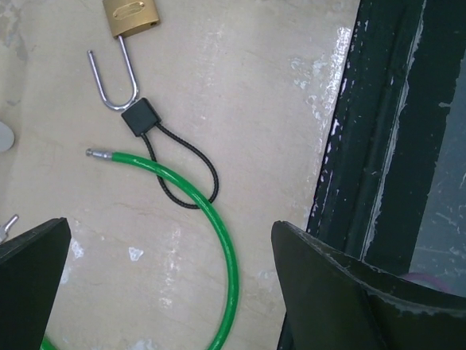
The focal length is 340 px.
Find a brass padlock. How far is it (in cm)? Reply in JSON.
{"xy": [131, 13], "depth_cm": 37.9}
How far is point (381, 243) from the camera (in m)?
0.359
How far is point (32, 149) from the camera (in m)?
0.406
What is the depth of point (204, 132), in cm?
38.7
